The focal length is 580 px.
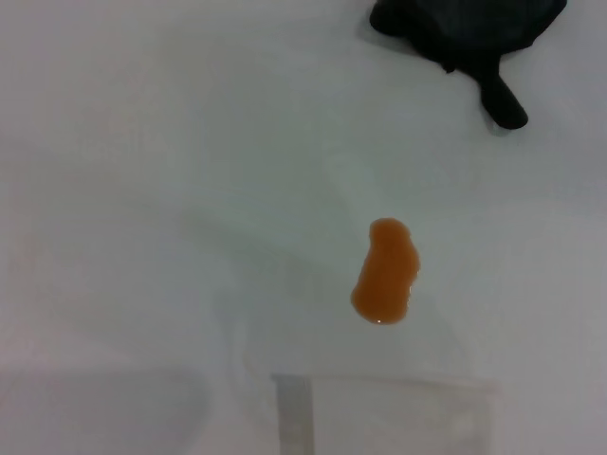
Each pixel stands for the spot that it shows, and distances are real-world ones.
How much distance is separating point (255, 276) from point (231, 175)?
0.181 ft

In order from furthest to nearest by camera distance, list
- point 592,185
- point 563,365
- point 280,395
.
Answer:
1. point 592,185
2. point 563,365
3. point 280,395

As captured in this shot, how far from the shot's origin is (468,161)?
12.63 inches

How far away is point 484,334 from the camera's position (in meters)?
0.282

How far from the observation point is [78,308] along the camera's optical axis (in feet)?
0.843

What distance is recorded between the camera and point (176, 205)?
11.17 inches

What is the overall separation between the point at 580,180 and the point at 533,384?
0.404 feet

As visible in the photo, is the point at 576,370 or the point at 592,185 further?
the point at 592,185

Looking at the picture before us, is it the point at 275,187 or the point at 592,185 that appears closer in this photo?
the point at 275,187

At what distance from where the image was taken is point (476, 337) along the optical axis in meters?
0.280

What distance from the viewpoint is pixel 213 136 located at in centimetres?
30.2

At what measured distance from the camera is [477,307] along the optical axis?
287 millimetres

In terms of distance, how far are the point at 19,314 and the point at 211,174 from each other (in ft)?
0.354

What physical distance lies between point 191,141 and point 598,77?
0.254 meters

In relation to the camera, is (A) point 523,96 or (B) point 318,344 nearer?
(B) point 318,344

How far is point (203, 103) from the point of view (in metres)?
0.309

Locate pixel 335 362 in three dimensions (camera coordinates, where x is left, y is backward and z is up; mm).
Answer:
(-17, -265, -61)

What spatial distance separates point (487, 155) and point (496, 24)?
8.0 centimetres

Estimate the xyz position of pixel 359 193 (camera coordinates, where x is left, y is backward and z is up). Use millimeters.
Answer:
(-33, -302, 19)

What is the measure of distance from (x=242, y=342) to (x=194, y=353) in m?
0.021

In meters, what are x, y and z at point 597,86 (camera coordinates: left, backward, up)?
(-0.184, -0.358, 0.088)

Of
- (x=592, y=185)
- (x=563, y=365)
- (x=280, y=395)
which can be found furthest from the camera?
(x=592, y=185)

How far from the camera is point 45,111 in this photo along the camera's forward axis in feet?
0.960
